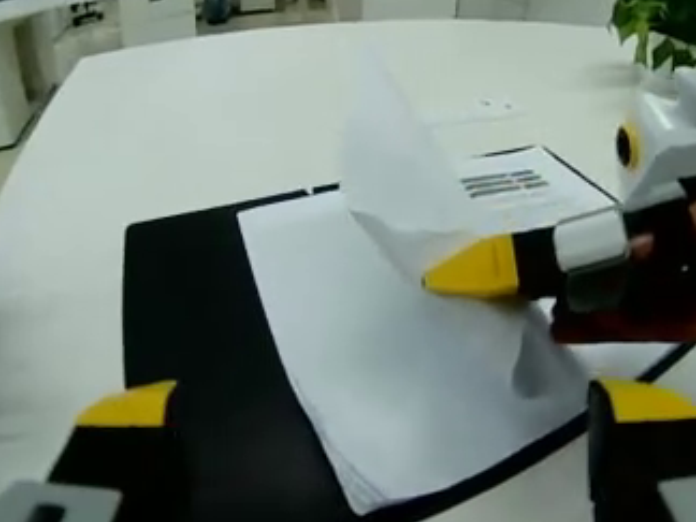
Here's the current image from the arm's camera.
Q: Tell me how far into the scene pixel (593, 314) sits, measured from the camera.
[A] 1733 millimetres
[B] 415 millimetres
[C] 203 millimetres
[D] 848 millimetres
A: [C]
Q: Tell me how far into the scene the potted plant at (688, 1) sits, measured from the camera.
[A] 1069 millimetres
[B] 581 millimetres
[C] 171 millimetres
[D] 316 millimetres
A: [B]
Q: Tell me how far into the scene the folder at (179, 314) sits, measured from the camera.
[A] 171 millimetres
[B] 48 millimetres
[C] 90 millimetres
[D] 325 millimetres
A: [D]
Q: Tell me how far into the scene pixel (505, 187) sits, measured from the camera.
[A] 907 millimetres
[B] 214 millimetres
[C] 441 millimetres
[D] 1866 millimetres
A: [C]
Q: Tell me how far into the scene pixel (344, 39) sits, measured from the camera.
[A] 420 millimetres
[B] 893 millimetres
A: [B]
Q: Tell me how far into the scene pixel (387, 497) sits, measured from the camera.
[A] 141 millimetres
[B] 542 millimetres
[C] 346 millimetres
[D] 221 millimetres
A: [D]
